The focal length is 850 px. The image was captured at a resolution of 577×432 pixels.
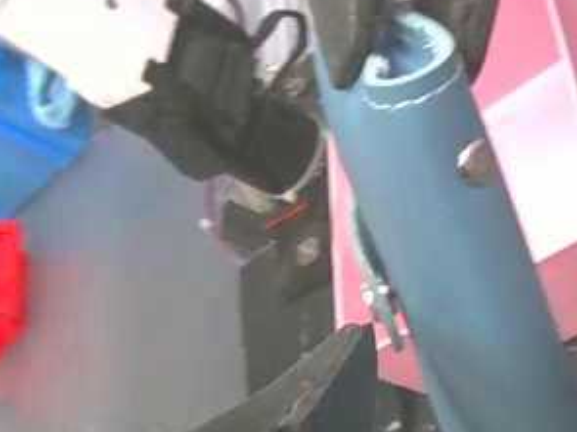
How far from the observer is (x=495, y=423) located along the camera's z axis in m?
0.134

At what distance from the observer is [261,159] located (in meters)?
0.567

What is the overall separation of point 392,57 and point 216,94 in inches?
15.51

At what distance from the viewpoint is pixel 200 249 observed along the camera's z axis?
26.90 inches

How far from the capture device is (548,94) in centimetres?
44.3

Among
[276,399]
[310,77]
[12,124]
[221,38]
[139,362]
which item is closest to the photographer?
[276,399]

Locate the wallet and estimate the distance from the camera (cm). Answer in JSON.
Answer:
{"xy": [472, 280], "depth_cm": 12.4}

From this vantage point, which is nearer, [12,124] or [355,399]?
[355,399]

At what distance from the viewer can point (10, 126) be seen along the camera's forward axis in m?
0.908

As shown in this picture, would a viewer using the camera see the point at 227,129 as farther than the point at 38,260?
No

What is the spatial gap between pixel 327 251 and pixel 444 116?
1.444 feet

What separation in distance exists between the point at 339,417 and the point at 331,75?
0.183 ft

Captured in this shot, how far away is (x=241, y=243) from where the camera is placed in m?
0.636

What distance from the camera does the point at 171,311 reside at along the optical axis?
68.1cm

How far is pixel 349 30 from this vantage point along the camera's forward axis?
134mm

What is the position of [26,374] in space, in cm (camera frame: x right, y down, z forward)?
(-22.6, 14.3, 83.9)

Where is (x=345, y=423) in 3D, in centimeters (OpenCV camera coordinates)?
(0.8, 2.8, 11.7)

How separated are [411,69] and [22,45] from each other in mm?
394
